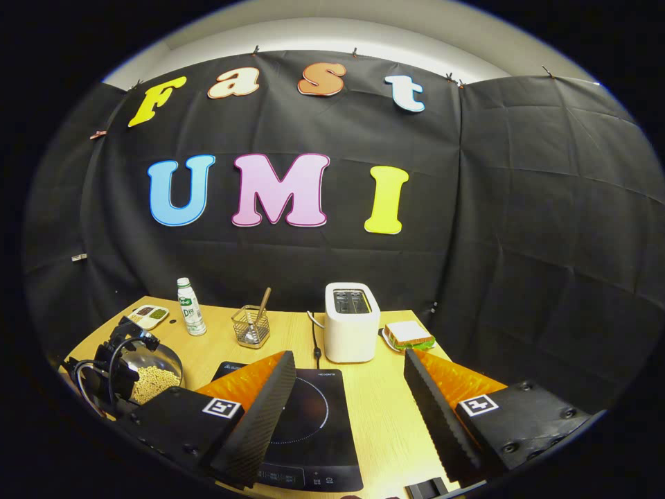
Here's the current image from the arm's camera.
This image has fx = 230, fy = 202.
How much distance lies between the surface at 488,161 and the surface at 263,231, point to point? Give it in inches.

41.7 inches.

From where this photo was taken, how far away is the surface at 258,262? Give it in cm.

87.2 centimeters.

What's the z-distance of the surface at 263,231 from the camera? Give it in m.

0.851 meters.

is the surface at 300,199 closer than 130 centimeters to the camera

Yes.

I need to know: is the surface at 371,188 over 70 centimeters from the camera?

Yes.

